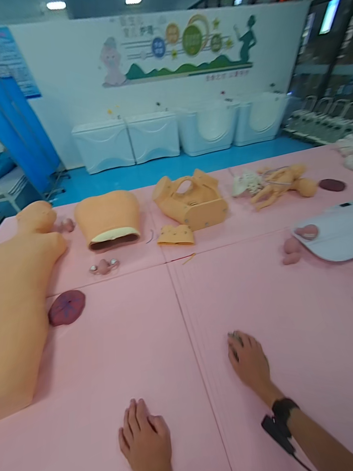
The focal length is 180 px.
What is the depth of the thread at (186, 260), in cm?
87.8
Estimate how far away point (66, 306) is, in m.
0.720
